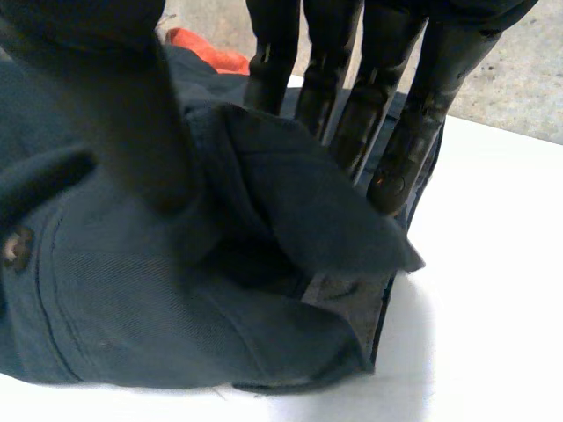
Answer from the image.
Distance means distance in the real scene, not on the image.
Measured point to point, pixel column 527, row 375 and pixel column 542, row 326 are 4.1 centimeters apart.
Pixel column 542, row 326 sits 18.8 centimeters from the camera.
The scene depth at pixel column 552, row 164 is 40.5 centimeters.
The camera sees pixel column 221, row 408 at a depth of 13.7 centimeters.
